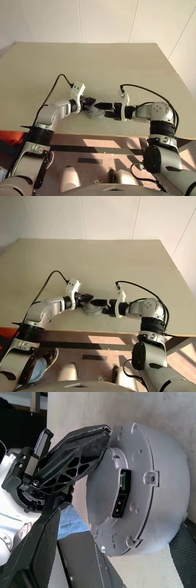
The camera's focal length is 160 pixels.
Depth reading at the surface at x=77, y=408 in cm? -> ~28.2 cm
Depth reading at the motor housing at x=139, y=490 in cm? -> ~7.7 cm
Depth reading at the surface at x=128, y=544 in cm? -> ~8.0 cm
